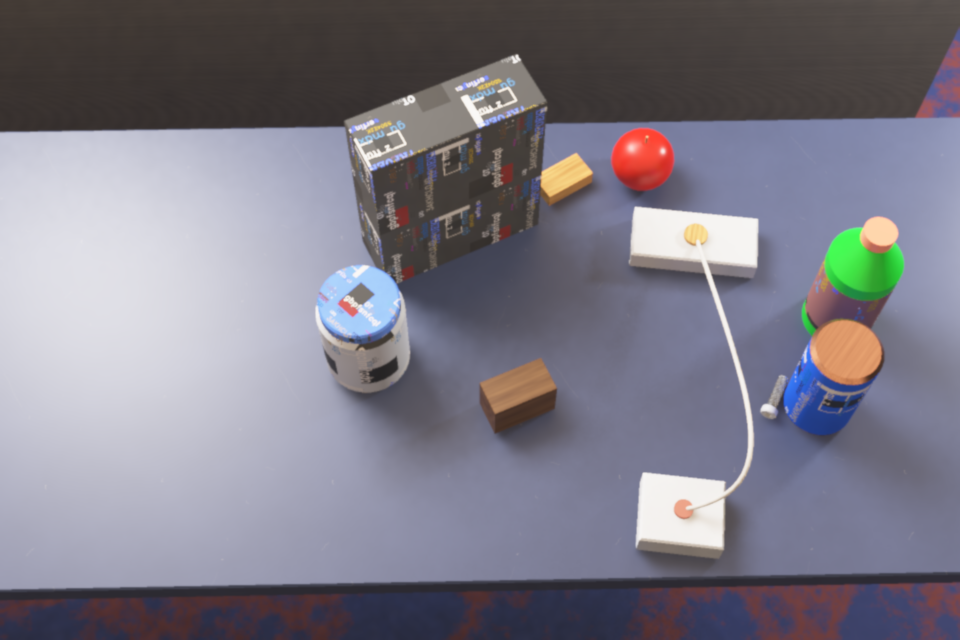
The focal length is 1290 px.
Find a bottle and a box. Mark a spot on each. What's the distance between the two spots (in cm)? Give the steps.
Bottle: at (855, 276), depth ≈ 118.3 cm
Box: at (449, 168), depth ≈ 118.8 cm
Difference in the image plane ≈ 38.5 cm
Depth difference = 118.8 − 118.3 = 0.5 cm
Total distance = √(difference in the image plane² + depth difference²) = √(38.5² + 0.5²) = 38.5 cm
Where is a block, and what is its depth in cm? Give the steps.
Location: (518, 395)
Edges: (483, 409), (552, 381)
Span in pixels = √((552 − 483)² + (409 − 381)²) = 74 px
Real span ≈ 7.0 cm
Depth = focal length × real span ÷ span in pixels = 1290 × 7.0 ÷ 74 = 122.0 cm
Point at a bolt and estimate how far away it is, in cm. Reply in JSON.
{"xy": [774, 398], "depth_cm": 124.7}
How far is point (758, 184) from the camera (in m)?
1.378
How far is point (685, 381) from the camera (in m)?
1.269
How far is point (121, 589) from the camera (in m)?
1.173
